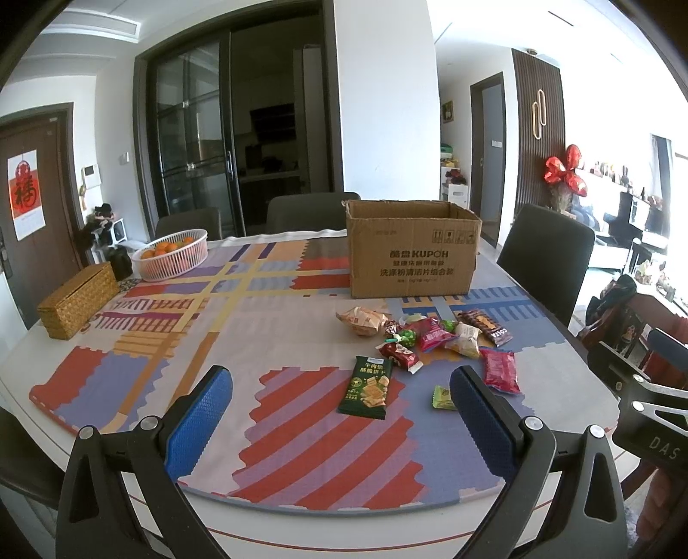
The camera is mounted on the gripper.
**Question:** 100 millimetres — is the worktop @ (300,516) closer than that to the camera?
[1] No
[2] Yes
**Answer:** [1] No

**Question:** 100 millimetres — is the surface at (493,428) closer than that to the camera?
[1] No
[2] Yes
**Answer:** [2] Yes

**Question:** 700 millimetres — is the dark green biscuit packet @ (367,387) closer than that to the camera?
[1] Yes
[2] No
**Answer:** [1] Yes

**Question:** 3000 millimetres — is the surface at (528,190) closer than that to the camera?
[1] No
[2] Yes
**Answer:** [2] Yes

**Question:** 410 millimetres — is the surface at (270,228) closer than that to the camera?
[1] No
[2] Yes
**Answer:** [1] No

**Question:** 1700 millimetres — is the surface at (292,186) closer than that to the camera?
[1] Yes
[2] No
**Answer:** [2] No

